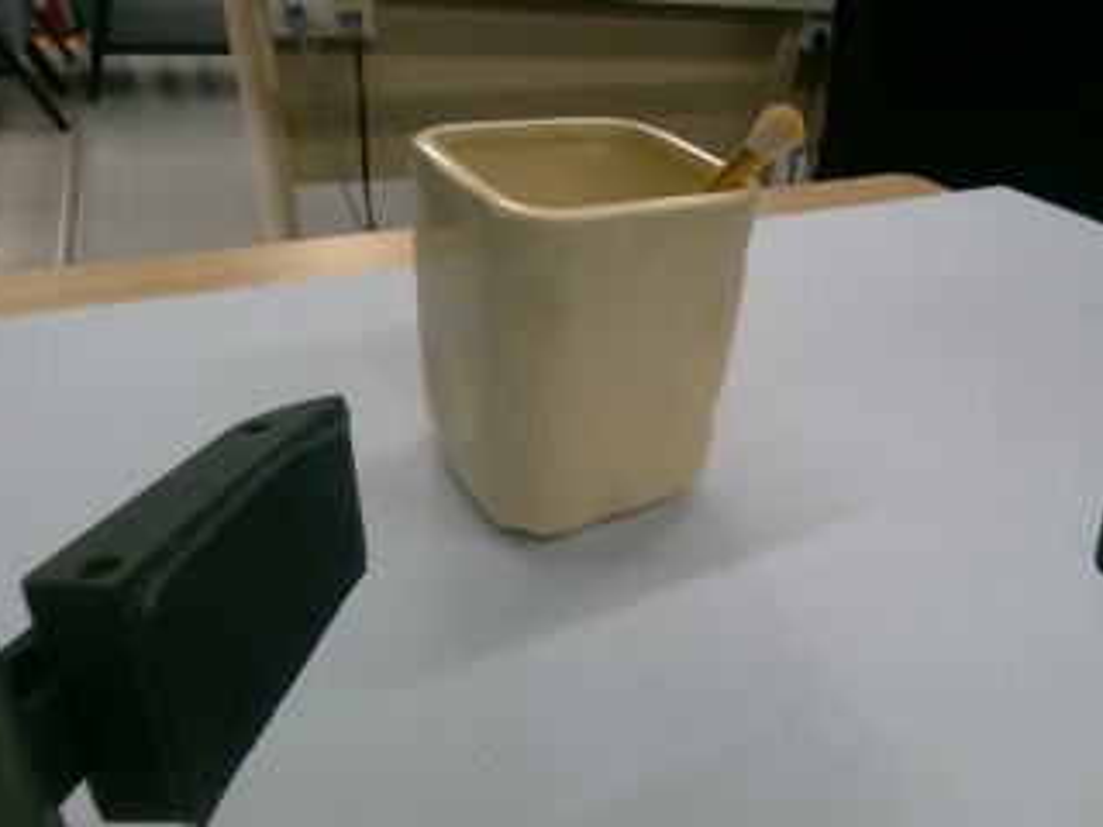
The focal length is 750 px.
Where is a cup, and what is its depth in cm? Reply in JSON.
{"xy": [577, 325], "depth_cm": 19.3}
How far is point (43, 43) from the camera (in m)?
3.216
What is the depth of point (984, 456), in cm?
31.0
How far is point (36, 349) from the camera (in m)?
0.304
